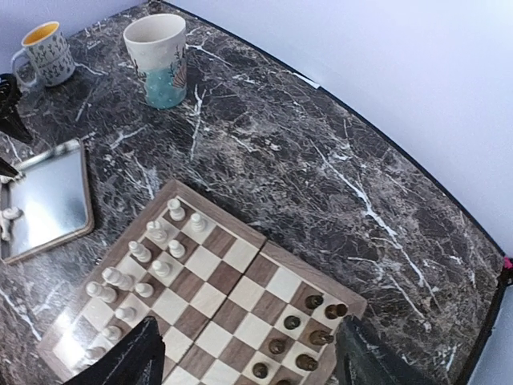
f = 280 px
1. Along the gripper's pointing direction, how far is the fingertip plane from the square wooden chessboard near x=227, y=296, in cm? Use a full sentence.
Counting only the direction the gripper points, the square wooden chessboard near x=227, y=296 is ahead of the jaw tips by 14.4 cm.
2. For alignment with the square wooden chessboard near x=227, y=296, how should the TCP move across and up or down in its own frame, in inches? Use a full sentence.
The in-plane displacement from the gripper axis to the square wooden chessboard near x=227, y=296 amounts to 1.0 in to the left and 5.3 in down.
